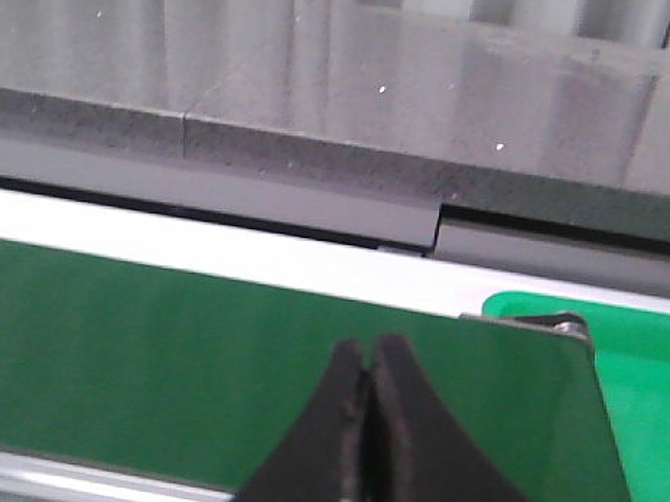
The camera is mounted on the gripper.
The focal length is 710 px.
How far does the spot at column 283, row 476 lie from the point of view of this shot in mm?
It's about 76 mm away.
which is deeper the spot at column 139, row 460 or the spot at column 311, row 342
the spot at column 311, row 342
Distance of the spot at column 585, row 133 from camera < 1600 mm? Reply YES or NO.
YES
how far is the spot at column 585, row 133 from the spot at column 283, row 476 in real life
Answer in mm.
They're about 665 mm apart.
